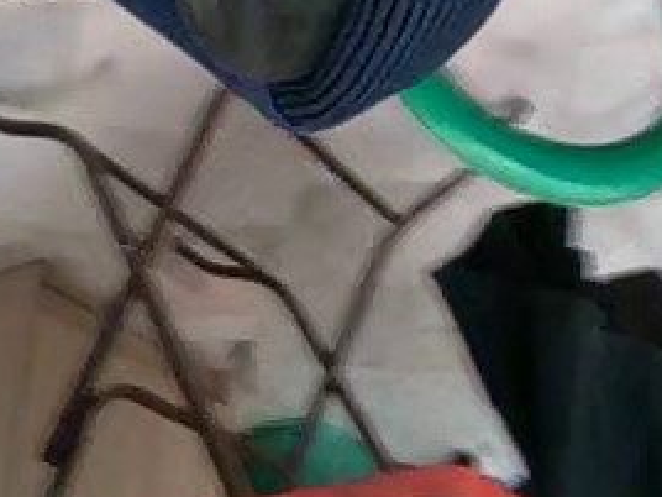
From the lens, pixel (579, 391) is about 590mm away.
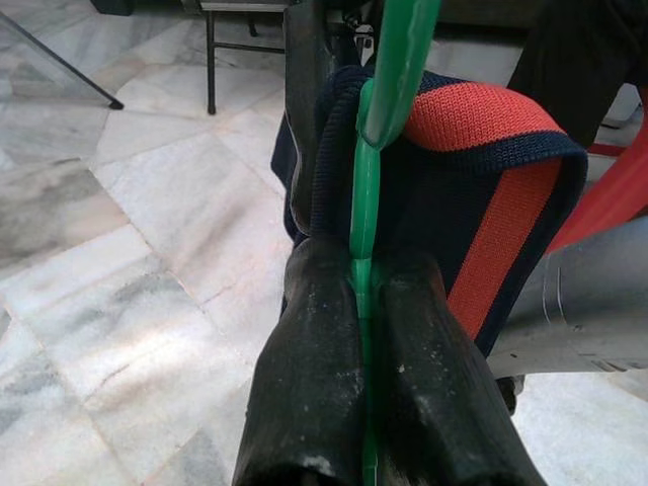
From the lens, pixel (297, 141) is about 112mm away.
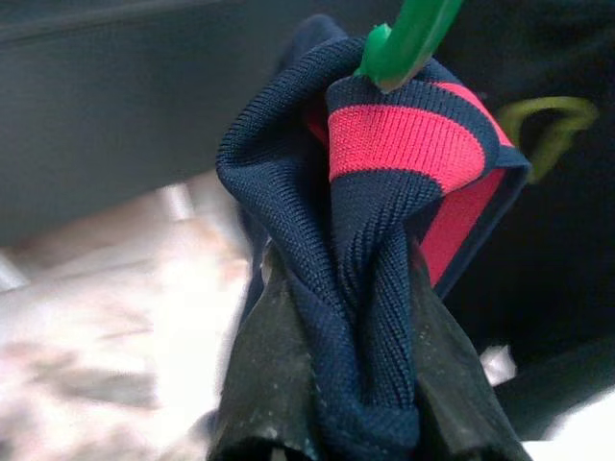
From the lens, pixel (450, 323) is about 63mm away.
